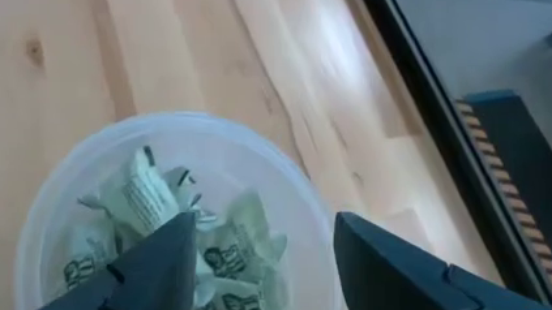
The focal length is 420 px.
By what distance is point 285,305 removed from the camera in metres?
0.14

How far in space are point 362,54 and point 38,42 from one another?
241mm

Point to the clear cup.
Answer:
(68, 212)

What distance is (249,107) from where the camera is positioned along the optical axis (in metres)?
0.28

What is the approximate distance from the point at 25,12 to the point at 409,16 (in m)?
0.30

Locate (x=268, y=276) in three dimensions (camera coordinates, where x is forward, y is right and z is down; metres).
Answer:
(0.136, -0.003, 0.039)

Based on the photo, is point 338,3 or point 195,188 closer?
point 195,188

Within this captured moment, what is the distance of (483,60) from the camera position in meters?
2.22

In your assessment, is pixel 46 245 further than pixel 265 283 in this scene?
No

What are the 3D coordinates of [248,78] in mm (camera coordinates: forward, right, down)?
(287, -19, -51)

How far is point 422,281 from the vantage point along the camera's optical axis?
71 mm

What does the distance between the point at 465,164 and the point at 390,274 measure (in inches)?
11.09

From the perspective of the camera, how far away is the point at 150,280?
0.224 feet

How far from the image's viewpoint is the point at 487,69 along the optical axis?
219.9cm

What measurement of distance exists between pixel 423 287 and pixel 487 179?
0.29 m

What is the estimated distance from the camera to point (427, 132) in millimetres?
350

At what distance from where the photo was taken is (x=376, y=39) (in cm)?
37.4
